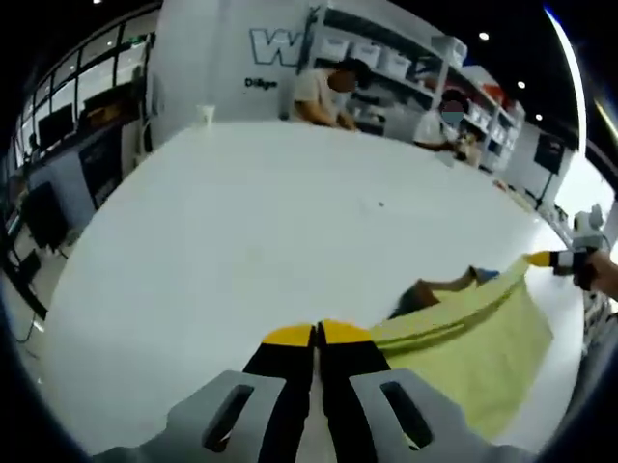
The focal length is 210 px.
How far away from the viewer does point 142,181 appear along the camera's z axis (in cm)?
27.9

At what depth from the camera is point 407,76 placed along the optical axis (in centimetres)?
203.6

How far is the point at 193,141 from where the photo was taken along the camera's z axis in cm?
46.2

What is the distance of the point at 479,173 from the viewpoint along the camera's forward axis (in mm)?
984

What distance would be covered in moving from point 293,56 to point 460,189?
2.28m

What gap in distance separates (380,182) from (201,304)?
38.9 cm

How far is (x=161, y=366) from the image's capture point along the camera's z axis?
9.8 cm

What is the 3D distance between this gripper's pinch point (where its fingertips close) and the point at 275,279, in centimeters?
7.1

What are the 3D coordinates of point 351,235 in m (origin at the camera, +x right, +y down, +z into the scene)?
(0.049, 0.005, 0.257)

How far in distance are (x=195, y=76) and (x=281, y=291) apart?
2.30m

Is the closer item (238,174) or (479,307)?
(479,307)

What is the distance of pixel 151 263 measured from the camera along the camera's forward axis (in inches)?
6.53

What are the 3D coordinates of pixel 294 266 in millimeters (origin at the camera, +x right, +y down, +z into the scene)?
(-18, 35, 204)

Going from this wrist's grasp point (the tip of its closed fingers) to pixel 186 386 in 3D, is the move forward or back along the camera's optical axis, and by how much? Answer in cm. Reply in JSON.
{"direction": "back", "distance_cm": 3.0}

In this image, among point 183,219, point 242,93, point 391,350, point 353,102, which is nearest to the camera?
point 391,350

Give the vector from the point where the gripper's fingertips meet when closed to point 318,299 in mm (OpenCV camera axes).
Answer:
(7, 11, 54)

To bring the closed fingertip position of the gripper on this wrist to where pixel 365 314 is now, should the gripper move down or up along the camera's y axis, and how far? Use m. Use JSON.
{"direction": "down", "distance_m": 0.025}

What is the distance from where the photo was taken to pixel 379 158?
0.55 meters

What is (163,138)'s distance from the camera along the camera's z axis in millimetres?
1635

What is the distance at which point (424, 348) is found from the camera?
5.55 inches

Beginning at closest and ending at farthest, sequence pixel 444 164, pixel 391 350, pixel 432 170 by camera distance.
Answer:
pixel 391 350 → pixel 432 170 → pixel 444 164

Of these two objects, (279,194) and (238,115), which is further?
(238,115)

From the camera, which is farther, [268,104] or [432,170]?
[268,104]

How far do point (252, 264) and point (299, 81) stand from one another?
1.24 m

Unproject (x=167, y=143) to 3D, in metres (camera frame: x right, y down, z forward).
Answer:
(-0.425, -0.258, 0.448)

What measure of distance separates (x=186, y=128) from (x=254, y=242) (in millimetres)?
663

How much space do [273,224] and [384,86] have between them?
284.3 centimetres
